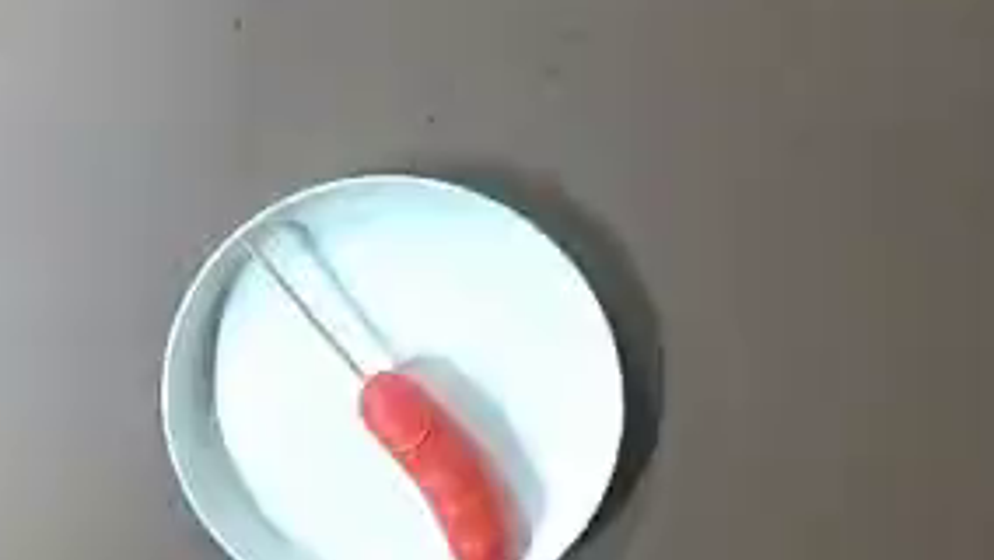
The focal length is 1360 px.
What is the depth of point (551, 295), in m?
0.540
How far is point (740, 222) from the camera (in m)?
0.544
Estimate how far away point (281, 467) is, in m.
0.557
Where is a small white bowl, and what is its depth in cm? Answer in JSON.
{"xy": [470, 299], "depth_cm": 54.4}
